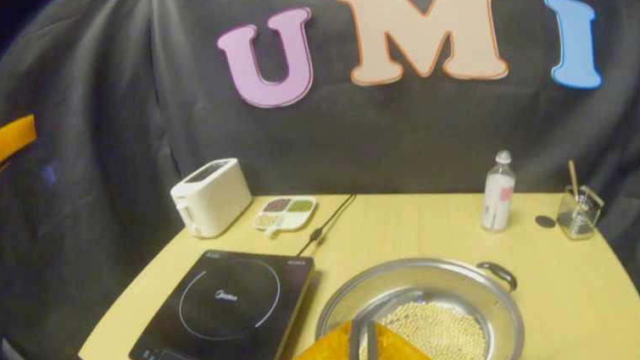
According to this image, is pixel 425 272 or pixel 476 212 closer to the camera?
pixel 425 272

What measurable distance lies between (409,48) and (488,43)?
0.187 metres

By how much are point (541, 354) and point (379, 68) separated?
0.712 meters

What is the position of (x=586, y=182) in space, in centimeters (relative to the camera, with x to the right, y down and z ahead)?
(75.9, -2.5, 50.6)

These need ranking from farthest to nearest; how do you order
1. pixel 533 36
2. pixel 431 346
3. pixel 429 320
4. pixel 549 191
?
pixel 549 191 > pixel 533 36 > pixel 429 320 > pixel 431 346

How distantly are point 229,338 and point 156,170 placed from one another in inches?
26.70

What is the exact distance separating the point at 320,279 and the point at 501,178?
0.432 meters

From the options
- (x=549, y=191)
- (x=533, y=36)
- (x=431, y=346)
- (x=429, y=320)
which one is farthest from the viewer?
(x=549, y=191)

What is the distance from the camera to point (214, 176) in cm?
67.7

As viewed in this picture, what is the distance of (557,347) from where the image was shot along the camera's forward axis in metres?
0.207

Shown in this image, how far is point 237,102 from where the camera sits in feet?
2.313

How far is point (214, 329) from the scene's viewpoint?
13.54 inches

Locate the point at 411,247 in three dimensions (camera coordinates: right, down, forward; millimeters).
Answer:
(188, 158, 524)

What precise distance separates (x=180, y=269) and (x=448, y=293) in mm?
601

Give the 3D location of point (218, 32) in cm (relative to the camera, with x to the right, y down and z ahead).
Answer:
(-29.7, -46.5, 61.0)

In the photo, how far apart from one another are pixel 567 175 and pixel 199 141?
1110 millimetres

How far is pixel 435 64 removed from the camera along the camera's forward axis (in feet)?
1.747

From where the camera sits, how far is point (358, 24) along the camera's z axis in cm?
53.8

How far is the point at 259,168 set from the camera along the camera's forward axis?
804mm

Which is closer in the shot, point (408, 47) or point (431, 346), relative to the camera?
point (431, 346)

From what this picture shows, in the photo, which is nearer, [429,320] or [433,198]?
[429,320]

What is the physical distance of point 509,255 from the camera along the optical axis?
428 millimetres

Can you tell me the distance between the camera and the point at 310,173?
0.775 metres
